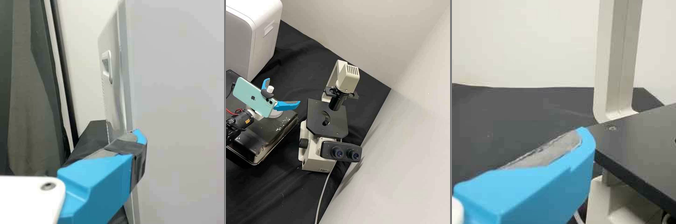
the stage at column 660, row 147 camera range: 24.9 cm
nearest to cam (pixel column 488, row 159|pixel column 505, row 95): pixel column 488, row 159
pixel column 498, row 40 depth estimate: 86.4 cm
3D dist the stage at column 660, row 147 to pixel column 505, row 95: 69.1 cm
